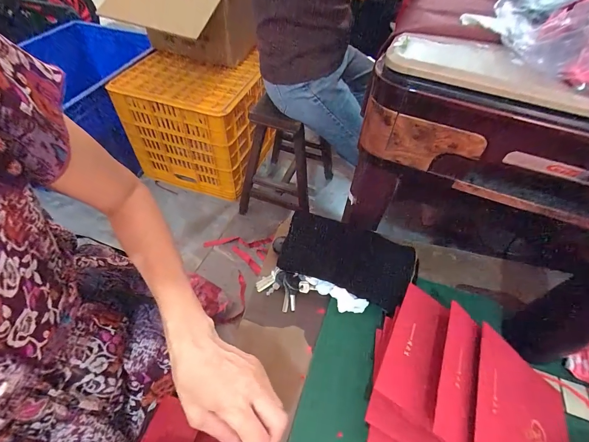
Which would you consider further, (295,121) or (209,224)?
(209,224)

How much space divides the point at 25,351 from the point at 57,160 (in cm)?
18.3

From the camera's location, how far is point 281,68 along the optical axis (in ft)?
2.692

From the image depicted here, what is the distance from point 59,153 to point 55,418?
0.282m

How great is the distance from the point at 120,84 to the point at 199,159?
342mm

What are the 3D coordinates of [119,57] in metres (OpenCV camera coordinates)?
(-0.788, -0.738, 1.286)

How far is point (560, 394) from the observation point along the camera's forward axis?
1.111ft

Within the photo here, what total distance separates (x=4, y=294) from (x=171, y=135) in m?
0.900

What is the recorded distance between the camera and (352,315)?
395mm

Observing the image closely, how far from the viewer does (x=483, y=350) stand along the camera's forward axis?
0.296 m

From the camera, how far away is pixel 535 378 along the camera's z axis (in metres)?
0.329

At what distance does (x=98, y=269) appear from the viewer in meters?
0.405

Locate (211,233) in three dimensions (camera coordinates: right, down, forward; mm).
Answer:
(-308, 47, 1061)

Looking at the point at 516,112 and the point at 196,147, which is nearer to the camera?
the point at 516,112

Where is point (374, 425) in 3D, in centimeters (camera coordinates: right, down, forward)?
(8.0, 20.6, 28.6)

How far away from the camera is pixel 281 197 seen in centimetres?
102.9

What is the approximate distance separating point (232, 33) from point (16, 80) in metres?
1.069

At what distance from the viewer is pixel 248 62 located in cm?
108.1

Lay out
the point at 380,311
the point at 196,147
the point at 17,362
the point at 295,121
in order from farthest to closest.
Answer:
1. the point at 196,147
2. the point at 295,121
3. the point at 380,311
4. the point at 17,362

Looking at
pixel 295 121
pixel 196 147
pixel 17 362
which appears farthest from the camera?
pixel 196 147

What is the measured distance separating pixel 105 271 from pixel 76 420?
17.6 centimetres

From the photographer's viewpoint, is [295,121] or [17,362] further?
[295,121]

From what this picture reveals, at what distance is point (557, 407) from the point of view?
1.080 ft
